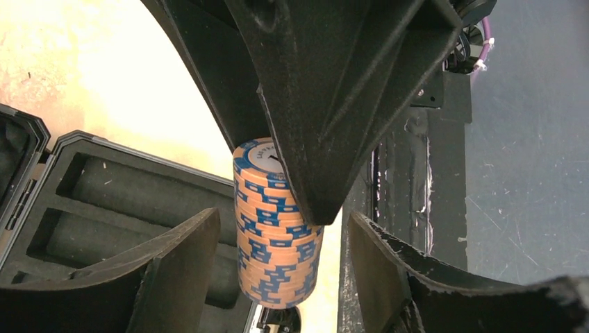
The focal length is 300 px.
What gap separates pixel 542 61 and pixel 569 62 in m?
0.04

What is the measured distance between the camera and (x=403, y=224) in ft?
1.14

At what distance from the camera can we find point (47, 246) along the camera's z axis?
0.26 metres

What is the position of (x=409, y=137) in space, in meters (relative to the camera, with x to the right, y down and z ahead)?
(0.136, -0.037, 0.366)

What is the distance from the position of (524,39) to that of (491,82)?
0.09 metres

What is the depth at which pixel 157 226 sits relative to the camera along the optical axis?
0.26 m

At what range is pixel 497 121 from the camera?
386 millimetres

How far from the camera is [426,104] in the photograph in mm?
370

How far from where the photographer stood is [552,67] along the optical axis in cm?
41.4

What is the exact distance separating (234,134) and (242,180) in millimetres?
23

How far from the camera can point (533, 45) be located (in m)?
0.42

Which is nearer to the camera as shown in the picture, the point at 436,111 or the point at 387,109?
the point at 387,109

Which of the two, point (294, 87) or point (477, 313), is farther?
point (294, 87)

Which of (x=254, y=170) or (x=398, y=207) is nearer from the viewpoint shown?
(x=254, y=170)

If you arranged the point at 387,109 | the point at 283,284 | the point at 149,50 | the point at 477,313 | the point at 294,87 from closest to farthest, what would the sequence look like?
the point at 477,313 → the point at 294,87 → the point at 387,109 → the point at 283,284 → the point at 149,50

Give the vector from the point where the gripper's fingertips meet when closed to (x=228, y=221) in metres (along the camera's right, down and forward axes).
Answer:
(-0.060, 0.028, 0.141)

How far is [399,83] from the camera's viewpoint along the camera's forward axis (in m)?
0.10

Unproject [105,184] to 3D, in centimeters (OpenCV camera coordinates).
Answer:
(-17.9, 1.6, 27.7)

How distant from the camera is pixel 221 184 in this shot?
0.900 ft

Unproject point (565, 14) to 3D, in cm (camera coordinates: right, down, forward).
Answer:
(39.0, -22.4, 43.3)

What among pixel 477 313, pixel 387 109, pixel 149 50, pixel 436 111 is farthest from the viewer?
pixel 436 111

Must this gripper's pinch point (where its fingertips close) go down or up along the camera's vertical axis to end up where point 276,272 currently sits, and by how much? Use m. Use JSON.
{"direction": "down", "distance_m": 0.019}

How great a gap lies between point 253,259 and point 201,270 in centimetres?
2.1

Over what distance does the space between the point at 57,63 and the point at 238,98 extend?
317 millimetres

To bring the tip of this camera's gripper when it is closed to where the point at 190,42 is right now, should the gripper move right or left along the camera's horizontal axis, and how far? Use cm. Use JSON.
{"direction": "left", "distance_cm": 2.9}

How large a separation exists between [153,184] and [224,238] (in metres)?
0.09

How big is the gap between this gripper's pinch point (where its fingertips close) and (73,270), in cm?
20.7
